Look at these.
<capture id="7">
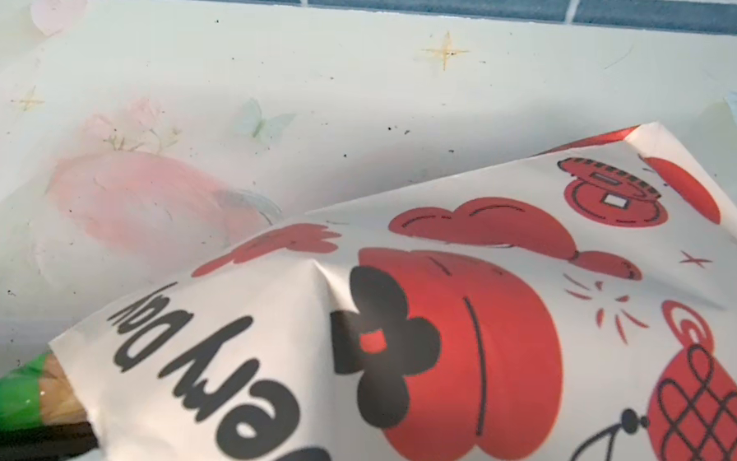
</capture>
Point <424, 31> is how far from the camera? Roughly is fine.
Approximately 45 centimetres.
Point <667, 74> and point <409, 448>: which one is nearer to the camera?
Point <409, 448>, by the look of it.
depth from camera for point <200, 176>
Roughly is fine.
Approximately 39 centimetres.
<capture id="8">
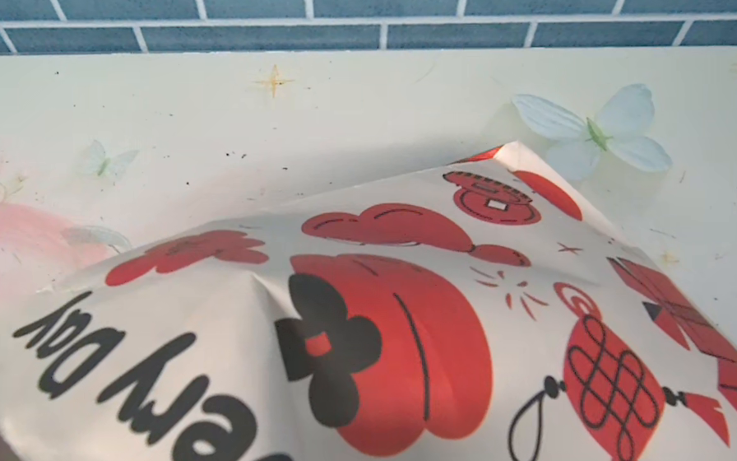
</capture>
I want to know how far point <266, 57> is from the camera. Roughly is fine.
It's 48 centimetres away.
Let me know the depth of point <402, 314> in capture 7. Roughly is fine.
Somewhere near 13 centimetres.
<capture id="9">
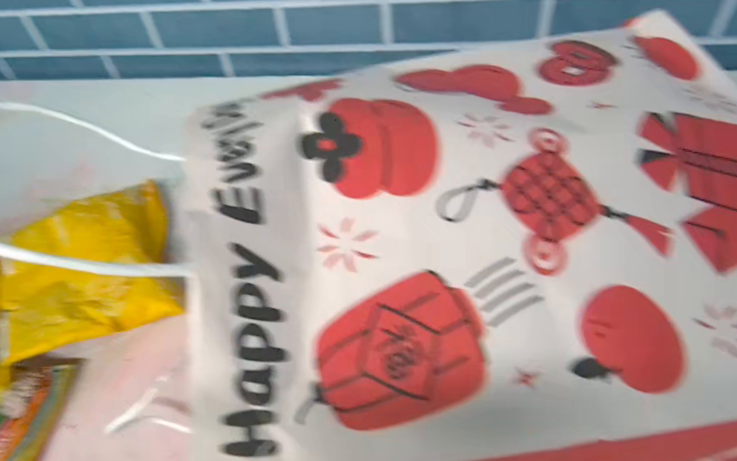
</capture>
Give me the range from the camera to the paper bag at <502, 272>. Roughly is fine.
That's 21 centimetres.
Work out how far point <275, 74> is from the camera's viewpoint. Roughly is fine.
It's about 53 centimetres away.
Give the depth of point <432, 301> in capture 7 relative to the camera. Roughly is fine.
Roughly 13 centimetres from the viewpoint.
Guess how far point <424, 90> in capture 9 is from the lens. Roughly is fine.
It's roughly 26 centimetres from the lens.
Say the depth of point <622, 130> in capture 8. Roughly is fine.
About 44 centimetres from the camera.
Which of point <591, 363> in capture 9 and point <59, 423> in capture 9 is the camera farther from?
Looks like point <59, 423> in capture 9.
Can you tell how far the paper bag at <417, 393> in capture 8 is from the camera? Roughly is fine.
Depth: 12 centimetres.
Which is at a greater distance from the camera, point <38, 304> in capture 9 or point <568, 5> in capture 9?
The farther one is point <568, 5> in capture 9.
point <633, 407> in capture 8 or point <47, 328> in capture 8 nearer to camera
It's point <47, 328> in capture 8.
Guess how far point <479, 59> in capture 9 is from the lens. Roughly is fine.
Looks like 30 centimetres.
